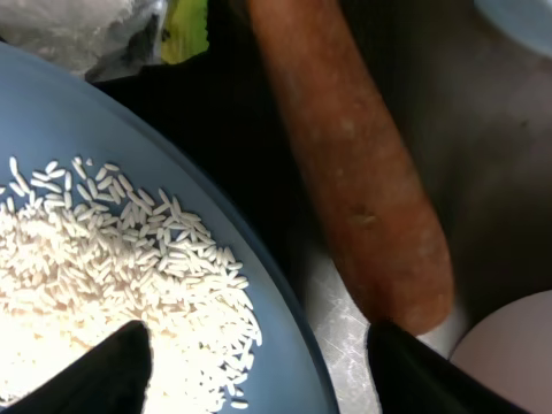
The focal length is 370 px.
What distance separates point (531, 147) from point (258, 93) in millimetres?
78

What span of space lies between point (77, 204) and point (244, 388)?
0.08 meters

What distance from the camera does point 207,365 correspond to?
126 mm

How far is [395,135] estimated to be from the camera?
0.295ft

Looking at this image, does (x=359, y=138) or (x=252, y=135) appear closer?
(x=359, y=138)

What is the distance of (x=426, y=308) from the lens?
9.3cm

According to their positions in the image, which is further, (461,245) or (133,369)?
(461,245)

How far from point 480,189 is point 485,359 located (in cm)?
4.8

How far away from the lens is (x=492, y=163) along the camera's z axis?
109 millimetres

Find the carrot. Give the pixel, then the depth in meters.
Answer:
(357, 173), 0.087 meters

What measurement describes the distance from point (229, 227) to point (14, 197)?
76 millimetres

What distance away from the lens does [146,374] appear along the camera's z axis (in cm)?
10.0

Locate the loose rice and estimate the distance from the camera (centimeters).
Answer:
[82, 276], 11.8 centimeters

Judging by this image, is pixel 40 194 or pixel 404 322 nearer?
pixel 404 322

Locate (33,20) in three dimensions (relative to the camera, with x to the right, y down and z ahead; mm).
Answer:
(-67, -51, 98)

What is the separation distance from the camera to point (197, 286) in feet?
0.39

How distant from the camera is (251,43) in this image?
4.22 inches

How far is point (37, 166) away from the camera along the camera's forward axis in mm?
117

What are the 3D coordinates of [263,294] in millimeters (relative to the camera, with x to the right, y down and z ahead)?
(-4, 27, 117)
